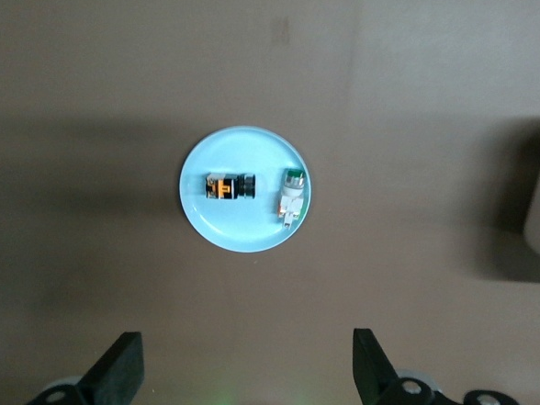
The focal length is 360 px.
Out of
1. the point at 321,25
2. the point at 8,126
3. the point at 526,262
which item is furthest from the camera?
the point at 526,262

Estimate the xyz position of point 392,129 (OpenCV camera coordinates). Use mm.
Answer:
(169, -101, 489)

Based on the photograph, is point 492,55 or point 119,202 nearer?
point 492,55

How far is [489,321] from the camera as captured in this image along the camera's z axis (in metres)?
0.59

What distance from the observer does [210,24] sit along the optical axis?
45.1 cm

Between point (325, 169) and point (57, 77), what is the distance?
38.5 cm

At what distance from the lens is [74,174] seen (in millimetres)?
517

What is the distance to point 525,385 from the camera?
0.63m

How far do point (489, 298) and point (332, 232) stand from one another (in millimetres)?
285

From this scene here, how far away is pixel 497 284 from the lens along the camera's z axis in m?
0.56

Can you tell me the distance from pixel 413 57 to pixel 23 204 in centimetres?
59.5

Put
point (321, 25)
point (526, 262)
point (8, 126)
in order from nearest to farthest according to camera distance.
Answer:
point (321, 25) → point (8, 126) → point (526, 262)

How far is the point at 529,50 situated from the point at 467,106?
9.7cm

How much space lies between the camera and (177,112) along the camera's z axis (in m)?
0.49

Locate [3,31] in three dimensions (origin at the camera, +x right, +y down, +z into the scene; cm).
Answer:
(-34.3, -22.0, 45.8)

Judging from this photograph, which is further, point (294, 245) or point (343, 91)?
point (294, 245)

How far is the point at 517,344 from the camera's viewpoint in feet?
1.97

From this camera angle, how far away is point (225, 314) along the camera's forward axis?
0.59 metres

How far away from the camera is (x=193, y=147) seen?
1.649 feet

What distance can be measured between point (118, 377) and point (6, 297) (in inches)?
23.80

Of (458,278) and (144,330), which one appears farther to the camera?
(144,330)

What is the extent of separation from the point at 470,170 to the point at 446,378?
38.1 cm

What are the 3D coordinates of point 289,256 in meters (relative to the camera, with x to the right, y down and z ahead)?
(0.031, 0.084, 0.554)
